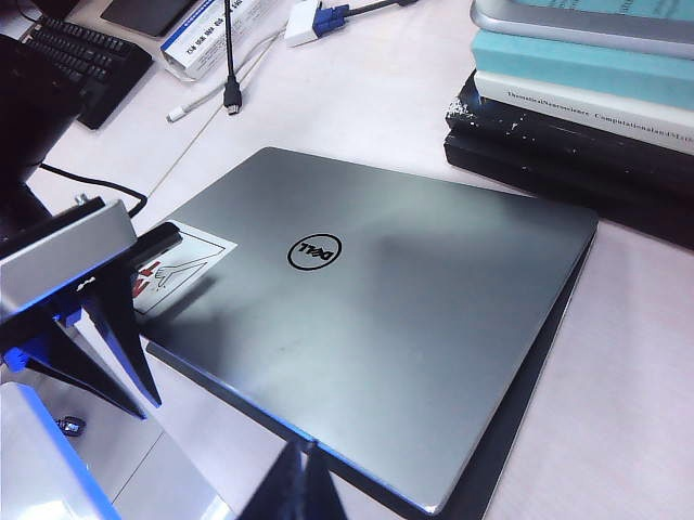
Seen from the camera, pixel (158,207) lies at a depth of 22 inches.
The real-world distance between pixel (2,330) and pixel (513,220) is approximately 12 inches.
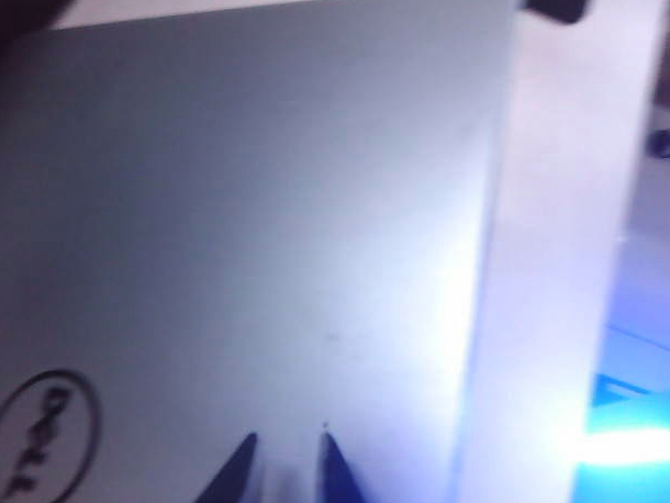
Seen from the camera, pixel (550,371) lies at a depth of 9 inches.
The real-world distance between pixel (513,197) and pixel (550,371) is approximately 3 inches.
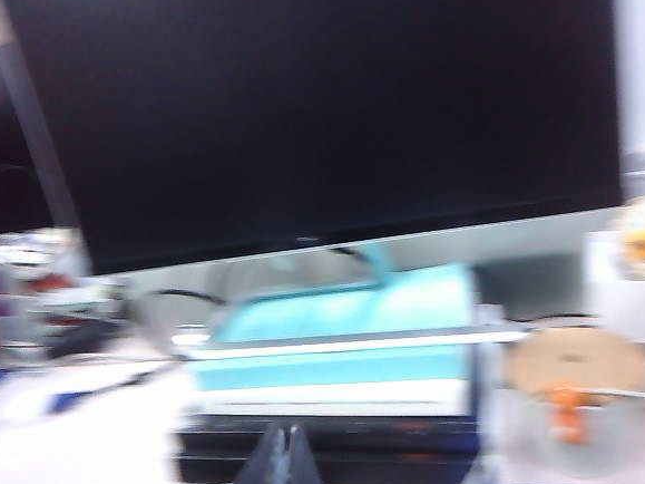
Seen from the camera, pixel (287,297) lies at a depth of 24 inches.
The real-world distance between pixel (609,454) and pixel (142,341) is approximately 26 inches.
